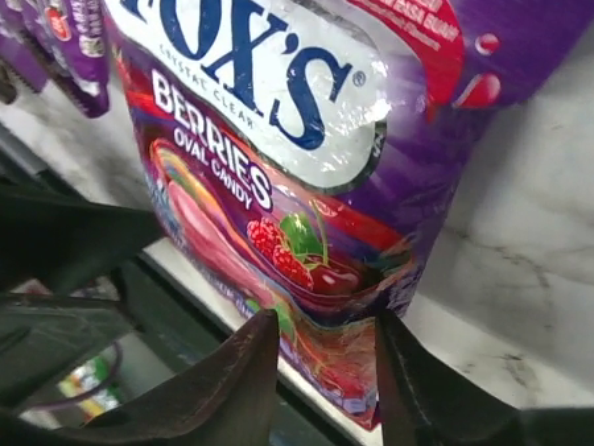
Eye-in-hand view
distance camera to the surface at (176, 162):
15.9 cm
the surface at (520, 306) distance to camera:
12.7 cm
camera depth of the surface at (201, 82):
12.4 cm
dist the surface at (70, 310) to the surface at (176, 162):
7.8 cm
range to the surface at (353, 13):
9.1 cm
